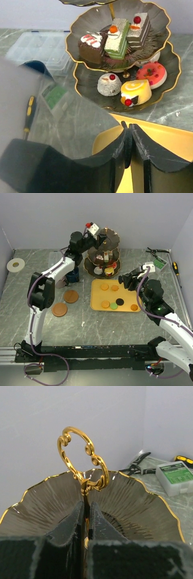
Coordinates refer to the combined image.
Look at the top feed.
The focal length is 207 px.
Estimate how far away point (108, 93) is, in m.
0.469
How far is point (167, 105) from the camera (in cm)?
44.4
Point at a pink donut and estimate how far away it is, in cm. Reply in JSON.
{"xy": [151, 73], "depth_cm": 45.2}
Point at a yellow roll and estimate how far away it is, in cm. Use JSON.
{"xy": [136, 92], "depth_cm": 41.5}
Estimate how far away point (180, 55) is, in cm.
51.9
